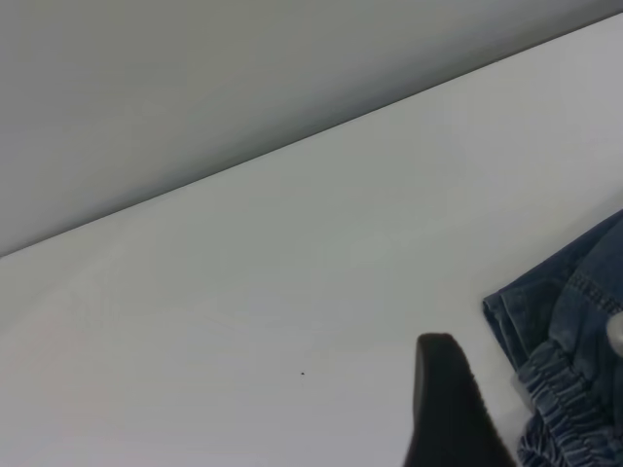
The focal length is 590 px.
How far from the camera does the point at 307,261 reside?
1.773 ft

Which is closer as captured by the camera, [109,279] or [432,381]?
[432,381]

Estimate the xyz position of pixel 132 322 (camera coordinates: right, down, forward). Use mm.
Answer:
(-184, 81, 594)

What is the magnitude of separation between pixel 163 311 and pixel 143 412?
0.10 meters

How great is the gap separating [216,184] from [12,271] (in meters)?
0.26

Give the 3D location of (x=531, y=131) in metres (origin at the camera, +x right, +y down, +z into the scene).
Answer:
(0.177, -0.090, 0.498)

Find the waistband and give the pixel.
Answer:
(569, 409)

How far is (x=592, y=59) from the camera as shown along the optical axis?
0.49 m

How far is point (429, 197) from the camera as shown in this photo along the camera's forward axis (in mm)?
520

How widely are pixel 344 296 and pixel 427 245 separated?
8.3cm

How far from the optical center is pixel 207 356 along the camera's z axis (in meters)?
0.55

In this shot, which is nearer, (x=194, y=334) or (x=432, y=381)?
(x=432, y=381)

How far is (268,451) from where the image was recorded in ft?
1.63

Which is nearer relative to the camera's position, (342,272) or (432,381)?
(432,381)

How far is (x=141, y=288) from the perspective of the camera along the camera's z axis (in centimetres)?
60.6

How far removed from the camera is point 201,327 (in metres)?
0.56

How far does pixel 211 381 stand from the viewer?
53.9 centimetres

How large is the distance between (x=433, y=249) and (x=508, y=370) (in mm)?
115
